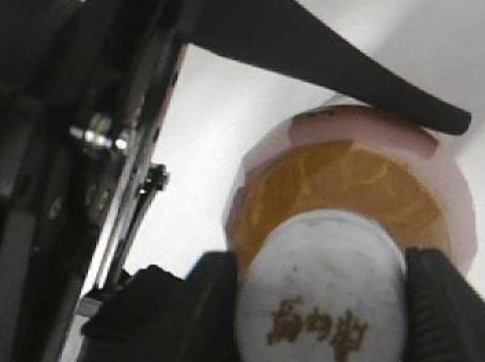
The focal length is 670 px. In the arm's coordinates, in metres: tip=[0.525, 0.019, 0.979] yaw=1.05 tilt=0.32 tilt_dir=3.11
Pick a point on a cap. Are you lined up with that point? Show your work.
Cap: at (319, 324)
Going straight down, the gripper lands at: (323, 300)
Gap right in the image ≈ 0.000 m
Gap up in the image ≈ 0.001 m
Image right, in the arm's axes = (cos(yaw), sin(yaw)) = (cos(1.05), sin(1.05)) = (0.498, 0.867)
Image up, in the arm's axes = (-sin(yaw), cos(yaw)) = (-0.867, 0.498)
Move = gap right × image right + gap up × image up = 0.000 × (0.498, 0.867) + 0.001 × (-0.867, 0.498) = (-0.001, 0.000) m
New position = tip + move = (0.525, 0.019) + (-0.001, 0.000) = (0.524, 0.019) m
Distance to move = √((-0.001)² + 0.000²) = 0.001 m
Lined up (within 0.02 m)? 0.001 < 0.02, so yes
